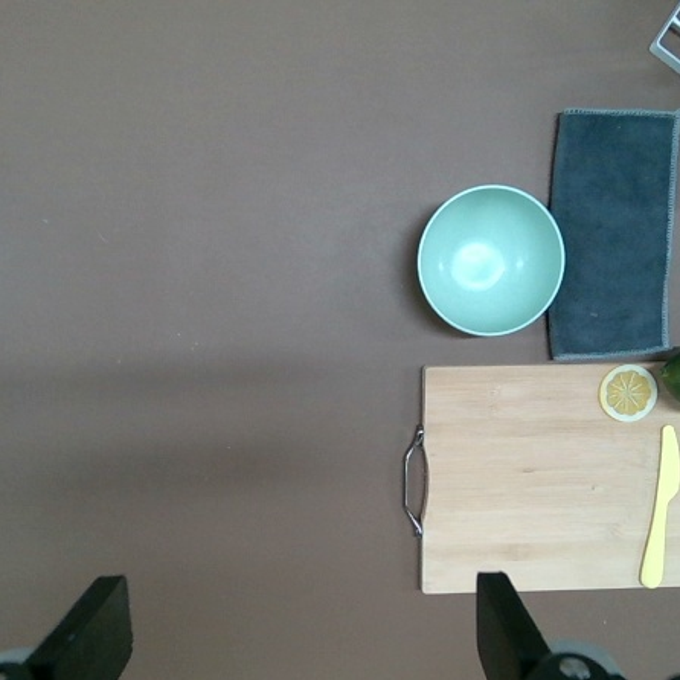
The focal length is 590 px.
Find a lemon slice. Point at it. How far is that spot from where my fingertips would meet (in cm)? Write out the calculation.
Where the fingertips would meet: pixel (304, 583), depth ≈ 16.4 cm
Lemon slice: pixel (630, 389), depth ≈ 58.3 cm
Forward = object depth - fingertip depth = 58.3 - 16.4 = 41.9 cm
Right of the fingertips ≈ 29.6 cm
Down from the fingertips ≈ -3.9 cm
Straight-line distance = √(forward² + right² + down²) = √(41.9² + 29.6² + (-3.9)²) = 51.4 cm
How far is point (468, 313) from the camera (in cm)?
55.8
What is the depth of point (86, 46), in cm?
53.9
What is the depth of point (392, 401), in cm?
59.0
